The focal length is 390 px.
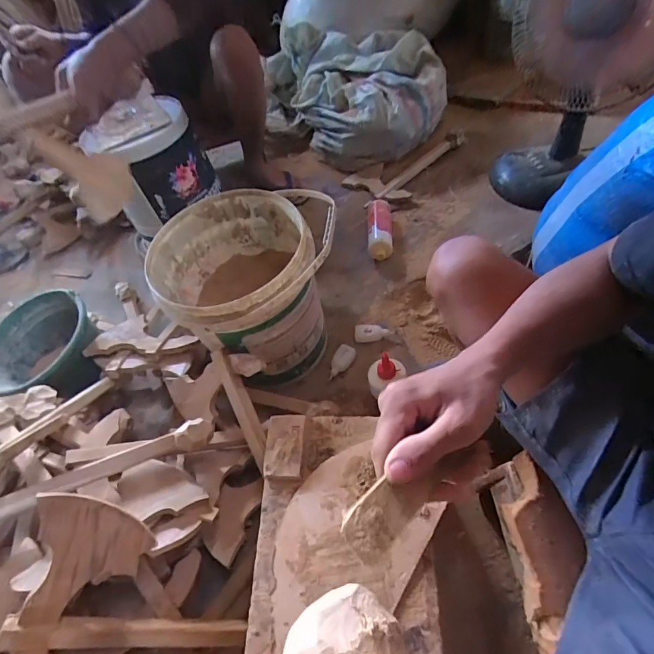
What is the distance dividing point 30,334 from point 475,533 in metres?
1.02

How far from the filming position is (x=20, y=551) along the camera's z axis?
1.840 feet

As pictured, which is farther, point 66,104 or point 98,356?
point 98,356

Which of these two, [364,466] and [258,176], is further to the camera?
[258,176]

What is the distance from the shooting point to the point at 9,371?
0.86 metres

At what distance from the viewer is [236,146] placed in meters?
1.28

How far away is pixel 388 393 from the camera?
29.5cm

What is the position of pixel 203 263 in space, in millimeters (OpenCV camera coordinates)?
(-268, -137, 835)

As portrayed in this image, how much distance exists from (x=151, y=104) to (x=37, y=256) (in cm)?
69.3

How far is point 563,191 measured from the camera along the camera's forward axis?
0.76 metres

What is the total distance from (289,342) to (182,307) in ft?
0.69

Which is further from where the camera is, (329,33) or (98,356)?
(329,33)

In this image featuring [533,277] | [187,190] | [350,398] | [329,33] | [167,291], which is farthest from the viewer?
[329,33]

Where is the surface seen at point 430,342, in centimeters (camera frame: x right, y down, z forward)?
(23.6, 3.5, 88.6)

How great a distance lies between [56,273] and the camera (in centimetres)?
122.8

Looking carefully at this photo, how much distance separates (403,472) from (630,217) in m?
0.58

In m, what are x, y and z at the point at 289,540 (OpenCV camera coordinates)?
(-0.051, 0.287, 0.521)

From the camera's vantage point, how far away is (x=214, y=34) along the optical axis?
711 mm

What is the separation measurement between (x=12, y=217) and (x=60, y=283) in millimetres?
360

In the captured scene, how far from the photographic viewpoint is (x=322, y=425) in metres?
0.61

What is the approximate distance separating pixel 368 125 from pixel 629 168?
0.74 meters

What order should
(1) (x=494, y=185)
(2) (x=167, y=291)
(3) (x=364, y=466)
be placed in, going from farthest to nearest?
(1) (x=494, y=185) → (2) (x=167, y=291) → (3) (x=364, y=466)

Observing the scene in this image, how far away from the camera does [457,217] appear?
1077 mm
